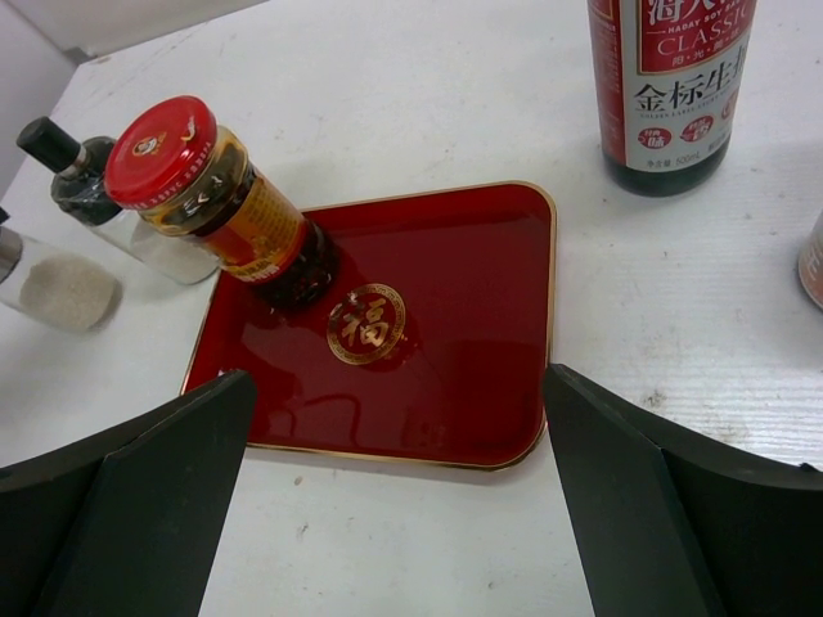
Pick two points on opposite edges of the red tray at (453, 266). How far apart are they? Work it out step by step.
True span: about 16.5 cm
Edge pixels: (361, 456), (377, 201)
Span in pixels = sqrt((377 - 361)^2 + (456 - 201)^2) = 256 px
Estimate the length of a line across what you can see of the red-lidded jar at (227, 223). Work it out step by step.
True span: about 14.2 cm
Edge pixels: (132, 123), (304, 303)
Span in pixels = sqrt((304 - 132)^2 + (303 - 123)^2) = 249 px
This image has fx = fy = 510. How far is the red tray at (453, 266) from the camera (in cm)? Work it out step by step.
Distance = focal length * true span / span in pixels = 510 * 16.5 / 256 = 32.9 cm
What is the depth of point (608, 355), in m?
0.259
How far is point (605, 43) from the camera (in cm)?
21.2
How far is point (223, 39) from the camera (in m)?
0.563
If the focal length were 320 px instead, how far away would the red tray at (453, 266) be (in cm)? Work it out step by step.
Distance = focal length * true span / span in pixels = 320 * 16.5 / 256 = 20.6 cm
